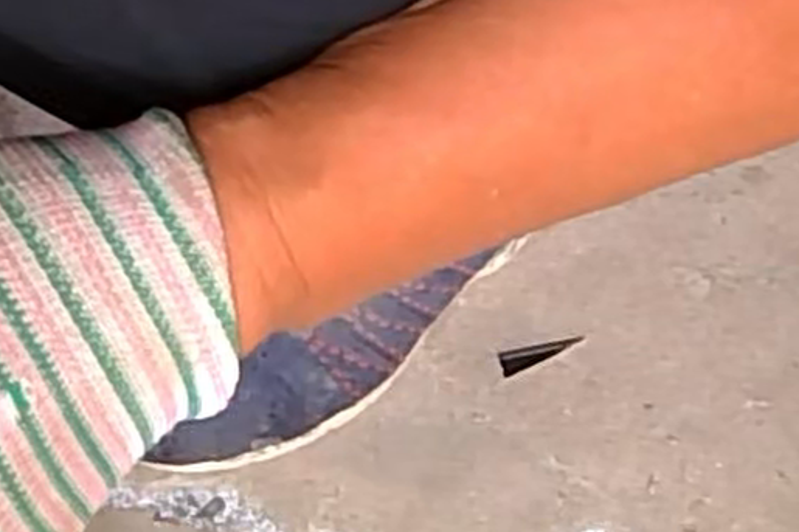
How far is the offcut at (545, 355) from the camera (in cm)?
56.2
